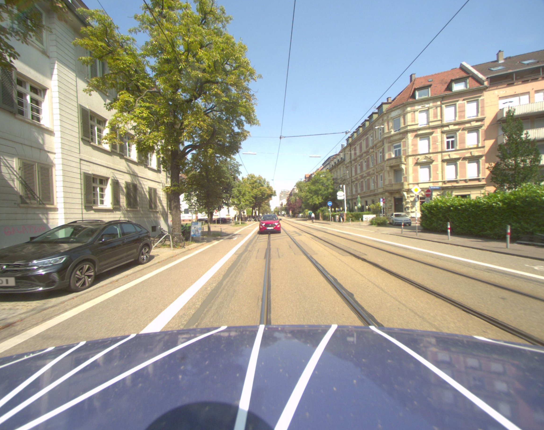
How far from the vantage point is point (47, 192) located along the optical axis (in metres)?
8.64

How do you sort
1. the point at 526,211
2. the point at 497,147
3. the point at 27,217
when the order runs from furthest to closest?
the point at 497,147, the point at 526,211, the point at 27,217

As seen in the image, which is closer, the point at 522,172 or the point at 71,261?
the point at 71,261

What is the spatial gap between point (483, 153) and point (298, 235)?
85.4 ft

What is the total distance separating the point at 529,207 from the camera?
30.4 ft

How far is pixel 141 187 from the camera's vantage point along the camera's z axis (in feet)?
48.8

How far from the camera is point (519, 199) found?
384 inches

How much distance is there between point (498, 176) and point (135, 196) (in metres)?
33.0

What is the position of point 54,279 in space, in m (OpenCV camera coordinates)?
(-4.24, 1.26, 3.97)

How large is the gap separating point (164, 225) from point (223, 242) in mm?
7353

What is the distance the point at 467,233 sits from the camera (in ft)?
39.8

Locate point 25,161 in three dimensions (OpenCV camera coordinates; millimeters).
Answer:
(-9523, -2059, 7854)

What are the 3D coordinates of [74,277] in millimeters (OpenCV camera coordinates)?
(-4174, 1307, 4310)

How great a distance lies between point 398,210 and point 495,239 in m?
21.0

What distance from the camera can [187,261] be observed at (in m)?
8.29

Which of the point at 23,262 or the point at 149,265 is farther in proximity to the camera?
the point at 149,265

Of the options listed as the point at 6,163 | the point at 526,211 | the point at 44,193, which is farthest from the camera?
the point at 526,211

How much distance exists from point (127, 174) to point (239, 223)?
25.0 meters

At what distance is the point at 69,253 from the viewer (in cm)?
453

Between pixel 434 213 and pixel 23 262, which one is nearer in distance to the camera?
pixel 23 262

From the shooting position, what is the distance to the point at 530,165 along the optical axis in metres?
20.9

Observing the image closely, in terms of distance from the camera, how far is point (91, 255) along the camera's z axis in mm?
4839

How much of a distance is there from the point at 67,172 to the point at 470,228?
2032 cm
